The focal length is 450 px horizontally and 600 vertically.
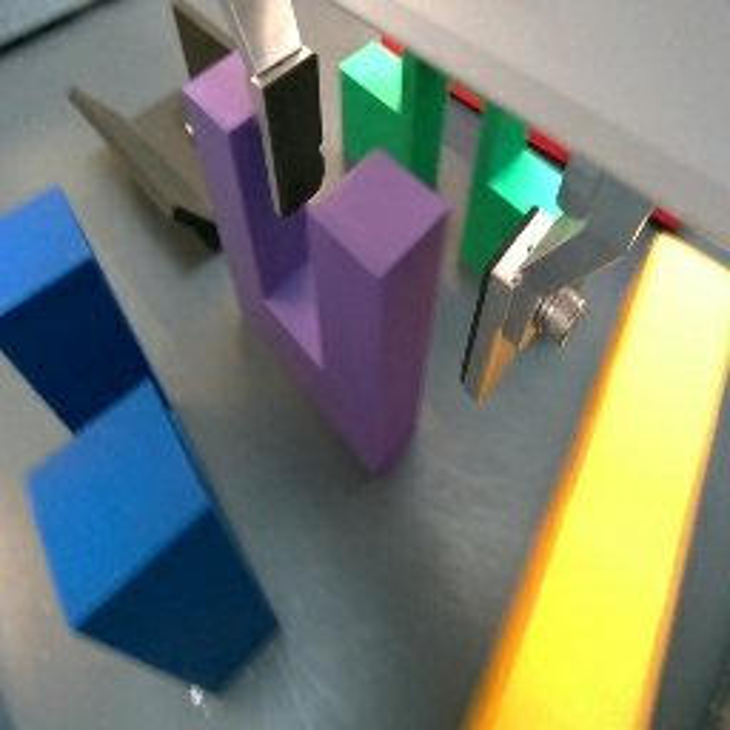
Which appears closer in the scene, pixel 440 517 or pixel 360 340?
pixel 360 340

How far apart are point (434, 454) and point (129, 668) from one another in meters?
0.14

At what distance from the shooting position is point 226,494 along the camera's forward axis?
198 mm

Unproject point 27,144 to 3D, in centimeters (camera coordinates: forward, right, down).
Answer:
(30.9, -23.1, -11.6)

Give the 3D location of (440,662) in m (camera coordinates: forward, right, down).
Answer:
(0.168, 0.032, 0.085)

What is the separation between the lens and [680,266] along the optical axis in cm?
20.0

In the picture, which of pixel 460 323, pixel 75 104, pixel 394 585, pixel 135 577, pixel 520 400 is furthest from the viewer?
pixel 75 104

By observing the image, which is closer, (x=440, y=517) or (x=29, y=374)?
(x=29, y=374)

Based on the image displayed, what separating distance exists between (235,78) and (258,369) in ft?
0.34

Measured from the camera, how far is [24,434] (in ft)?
0.70

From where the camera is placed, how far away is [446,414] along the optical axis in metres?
0.21

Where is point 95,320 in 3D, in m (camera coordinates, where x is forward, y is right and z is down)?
(0.135, -0.080, -0.010)

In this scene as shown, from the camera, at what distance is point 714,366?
0.582 ft

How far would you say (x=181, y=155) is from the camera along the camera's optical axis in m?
0.29

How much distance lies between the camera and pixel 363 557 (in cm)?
18.5

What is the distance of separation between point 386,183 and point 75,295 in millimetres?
93

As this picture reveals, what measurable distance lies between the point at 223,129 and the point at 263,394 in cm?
10.0

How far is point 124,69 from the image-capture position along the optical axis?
347mm

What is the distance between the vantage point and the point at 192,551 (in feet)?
0.32

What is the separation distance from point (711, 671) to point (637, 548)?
0.06 meters

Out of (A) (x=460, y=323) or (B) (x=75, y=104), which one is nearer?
(A) (x=460, y=323)

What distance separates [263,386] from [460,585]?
0.11m

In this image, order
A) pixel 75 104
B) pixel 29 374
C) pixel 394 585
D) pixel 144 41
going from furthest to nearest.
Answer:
pixel 144 41 > pixel 75 104 > pixel 394 585 > pixel 29 374
